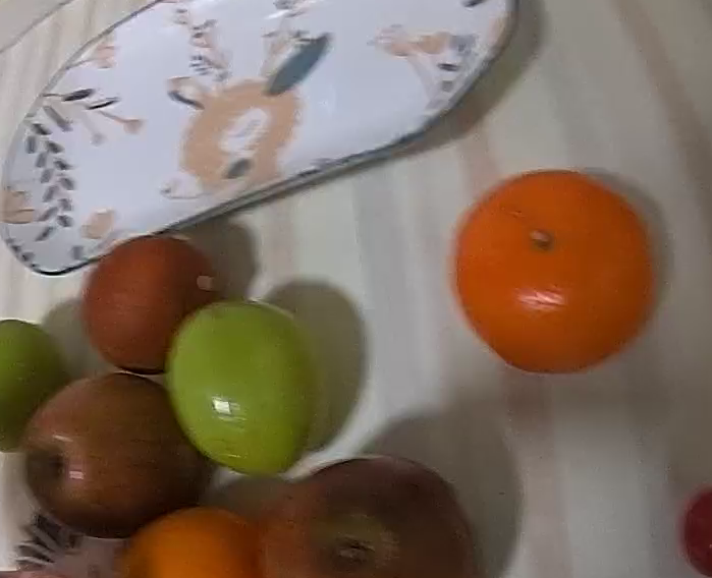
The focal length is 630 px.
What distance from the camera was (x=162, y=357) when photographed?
0.742 feet

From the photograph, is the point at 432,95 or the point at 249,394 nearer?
the point at 249,394

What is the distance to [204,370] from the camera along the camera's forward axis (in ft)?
0.639

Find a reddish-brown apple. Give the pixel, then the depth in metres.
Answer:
(368, 559), 0.150 metres

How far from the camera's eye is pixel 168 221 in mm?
258

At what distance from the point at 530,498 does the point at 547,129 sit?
13.7cm

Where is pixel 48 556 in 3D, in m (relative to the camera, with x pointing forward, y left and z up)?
(0.258, 0.151, -0.121)

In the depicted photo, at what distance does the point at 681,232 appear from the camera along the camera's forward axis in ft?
0.651

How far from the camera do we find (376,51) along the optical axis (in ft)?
0.869

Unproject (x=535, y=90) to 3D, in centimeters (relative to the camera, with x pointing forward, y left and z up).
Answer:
(23.8, -7.0, 8.3)

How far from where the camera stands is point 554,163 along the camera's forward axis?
22.4 cm

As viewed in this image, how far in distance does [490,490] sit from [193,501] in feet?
0.371

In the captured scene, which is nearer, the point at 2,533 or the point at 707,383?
the point at 707,383

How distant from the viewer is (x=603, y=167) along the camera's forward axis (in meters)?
0.217

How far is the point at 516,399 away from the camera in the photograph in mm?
201

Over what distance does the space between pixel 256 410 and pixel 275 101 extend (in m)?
0.151

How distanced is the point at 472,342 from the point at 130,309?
121 mm

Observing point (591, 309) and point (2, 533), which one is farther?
point (2, 533)
